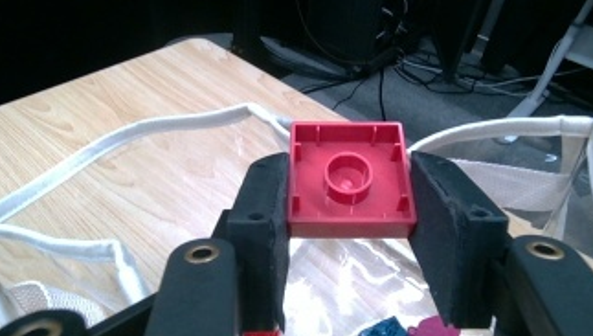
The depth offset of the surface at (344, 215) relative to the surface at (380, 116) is -148 cm.
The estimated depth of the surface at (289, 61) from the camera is 172 cm.
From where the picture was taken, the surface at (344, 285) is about 33 cm away.
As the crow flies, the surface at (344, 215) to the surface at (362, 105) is 157 cm.
